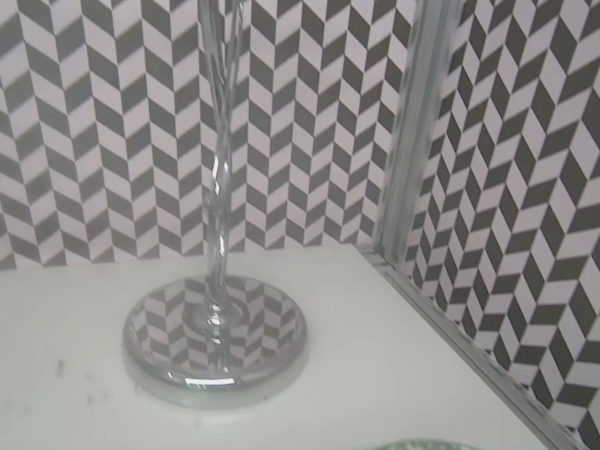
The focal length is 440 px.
Between the surface at (328, 435) and the surface at (58, 102), what's the distance, in millimeters? No need to be exact. Write numbers in words.
Three hundred forty-four millimetres.
What depth does the camera see the surface at (82, 330) at, in millimeters? No need to be exact. Write numbers in words.
Three hundred thirty-five millimetres.
distance camera the surface at (307, 305)
I need it in millimeters. No need to be exact. Write numbers in words.
Four hundred four millimetres.
Please compare the surface at (531, 81) and the surface at (333, 424) and say which is nearer to the camera.
The surface at (333, 424).
From where this photo was taken, how far away is the surface at (58, 102), in millimeters? No need to be exact. Write numbers in words.
Three hundred eighty-seven millimetres.
